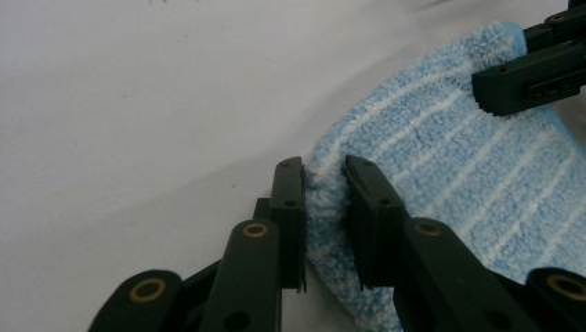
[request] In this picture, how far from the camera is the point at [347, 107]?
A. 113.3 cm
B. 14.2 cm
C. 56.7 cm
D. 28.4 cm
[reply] B
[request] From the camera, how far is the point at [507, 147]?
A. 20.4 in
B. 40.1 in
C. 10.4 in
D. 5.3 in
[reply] D
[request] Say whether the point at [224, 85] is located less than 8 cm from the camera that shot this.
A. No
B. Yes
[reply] A
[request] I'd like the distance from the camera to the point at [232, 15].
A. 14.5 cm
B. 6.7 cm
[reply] A
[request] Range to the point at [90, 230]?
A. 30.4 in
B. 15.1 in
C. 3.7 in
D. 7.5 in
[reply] C
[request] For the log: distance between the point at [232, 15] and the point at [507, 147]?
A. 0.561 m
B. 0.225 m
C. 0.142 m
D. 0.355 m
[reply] C
